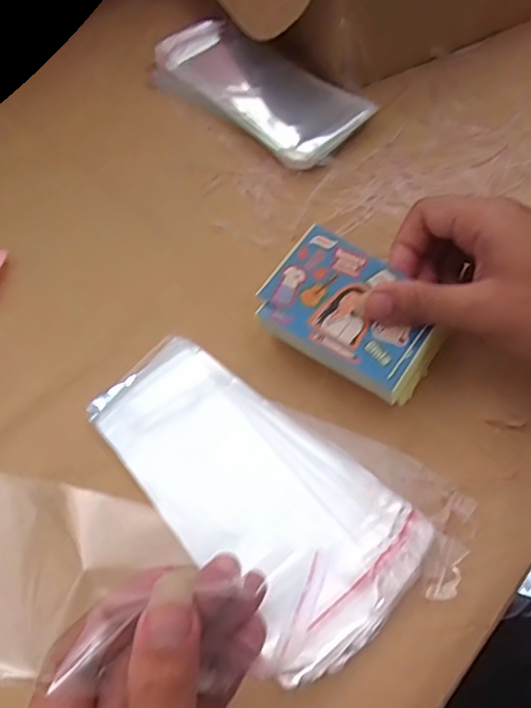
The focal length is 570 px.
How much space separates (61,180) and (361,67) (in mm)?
250

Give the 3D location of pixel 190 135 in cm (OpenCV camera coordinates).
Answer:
(-5.9, -17.2, 45.1)

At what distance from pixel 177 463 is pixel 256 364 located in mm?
78

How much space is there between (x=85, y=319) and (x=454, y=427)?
0.240 meters

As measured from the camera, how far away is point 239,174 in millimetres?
427

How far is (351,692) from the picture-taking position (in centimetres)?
26.3

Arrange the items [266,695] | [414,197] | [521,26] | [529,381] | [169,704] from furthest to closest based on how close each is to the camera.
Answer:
[521,26] → [414,197] → [529,381] → [266,695] → [169,704]

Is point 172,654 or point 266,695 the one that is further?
point 266,695

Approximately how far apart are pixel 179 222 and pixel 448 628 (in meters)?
0.302

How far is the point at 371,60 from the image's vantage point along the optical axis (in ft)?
1.465

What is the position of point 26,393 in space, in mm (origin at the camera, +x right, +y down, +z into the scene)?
(-145, 24, 347)

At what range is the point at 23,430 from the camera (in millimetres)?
332

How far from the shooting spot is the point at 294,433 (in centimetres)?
32.9

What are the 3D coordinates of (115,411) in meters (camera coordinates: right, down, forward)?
(-0.087, 0.033, 0.331)

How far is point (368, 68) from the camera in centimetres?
45.4

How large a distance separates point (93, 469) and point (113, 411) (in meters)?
0.034

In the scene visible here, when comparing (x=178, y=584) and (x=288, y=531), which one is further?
(x=288, y=531)

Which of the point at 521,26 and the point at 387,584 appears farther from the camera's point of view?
the point at 521,26

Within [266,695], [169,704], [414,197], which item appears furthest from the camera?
[414,197]

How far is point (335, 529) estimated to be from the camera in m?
0.298

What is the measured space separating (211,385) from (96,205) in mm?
177

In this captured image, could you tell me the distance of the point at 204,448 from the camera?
325 millimetres

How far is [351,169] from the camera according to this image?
0.425 metres
